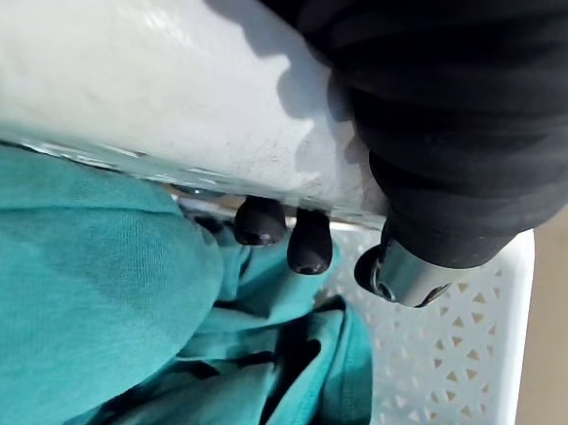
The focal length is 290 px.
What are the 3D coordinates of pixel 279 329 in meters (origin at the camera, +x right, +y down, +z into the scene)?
(-0.002, 0.067, 0.166)

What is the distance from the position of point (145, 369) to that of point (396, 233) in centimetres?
9.1

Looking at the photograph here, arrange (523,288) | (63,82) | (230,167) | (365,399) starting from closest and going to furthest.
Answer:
(63,82) < (230,167) < (523,288) < (365,399)

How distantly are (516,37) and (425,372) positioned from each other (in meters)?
0.180

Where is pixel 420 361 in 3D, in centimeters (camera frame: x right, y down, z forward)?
(7.8, 8.6, 16.4)

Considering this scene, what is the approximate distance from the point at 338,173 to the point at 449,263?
0.032m

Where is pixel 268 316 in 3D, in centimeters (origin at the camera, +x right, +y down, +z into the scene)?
(-0.7, 4.9, 13.8)

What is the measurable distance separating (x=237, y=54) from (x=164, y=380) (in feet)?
0.472

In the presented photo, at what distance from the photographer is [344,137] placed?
6.1 cm

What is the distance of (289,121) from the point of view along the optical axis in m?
0.054

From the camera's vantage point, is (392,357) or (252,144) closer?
(252,144)

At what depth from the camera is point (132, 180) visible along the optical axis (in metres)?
0.085

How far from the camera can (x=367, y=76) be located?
0.048 m

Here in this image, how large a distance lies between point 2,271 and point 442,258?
0.309 ft

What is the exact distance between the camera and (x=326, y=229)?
0.357 ft

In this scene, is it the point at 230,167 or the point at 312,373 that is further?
the point at 312,373

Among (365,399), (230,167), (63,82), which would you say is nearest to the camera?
(63,82)

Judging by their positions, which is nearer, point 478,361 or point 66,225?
point 66,225

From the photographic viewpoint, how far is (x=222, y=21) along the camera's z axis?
0.125ft

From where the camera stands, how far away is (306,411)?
0.509 ft

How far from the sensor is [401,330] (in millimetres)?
169

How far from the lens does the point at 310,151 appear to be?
0.060 metres
